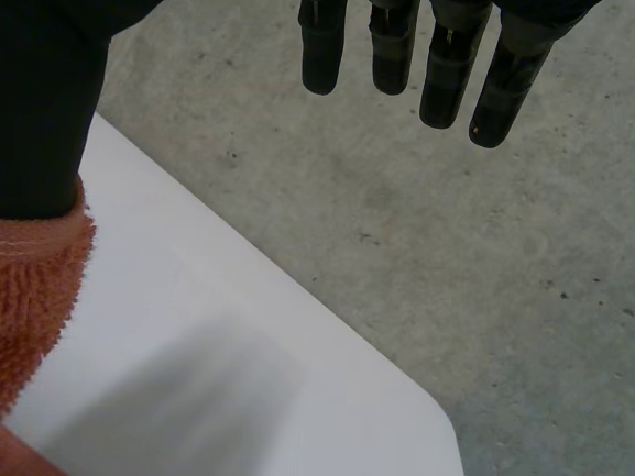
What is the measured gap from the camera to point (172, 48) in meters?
0.57

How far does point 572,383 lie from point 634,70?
376mm

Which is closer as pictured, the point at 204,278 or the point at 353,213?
the point at 204,278

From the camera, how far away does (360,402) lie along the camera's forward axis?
431 mm

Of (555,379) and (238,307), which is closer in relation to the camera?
(238,307)

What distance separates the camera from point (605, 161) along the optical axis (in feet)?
1.65

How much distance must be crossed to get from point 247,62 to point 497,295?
434 mm

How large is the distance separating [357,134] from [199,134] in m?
0.21

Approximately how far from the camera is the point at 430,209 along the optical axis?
54.5 centimetres

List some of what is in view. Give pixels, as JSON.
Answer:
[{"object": "towel", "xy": [8, 302]}]

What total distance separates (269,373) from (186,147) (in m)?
0.35

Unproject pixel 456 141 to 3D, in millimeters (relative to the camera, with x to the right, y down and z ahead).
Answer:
(166, -116, 526)

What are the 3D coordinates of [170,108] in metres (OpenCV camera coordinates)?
(-0.199, -0.175, 0.580)

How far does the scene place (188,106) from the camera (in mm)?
575

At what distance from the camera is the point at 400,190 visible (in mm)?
547

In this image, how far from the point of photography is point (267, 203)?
0.58 m

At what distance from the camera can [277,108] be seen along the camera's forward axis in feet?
1.82
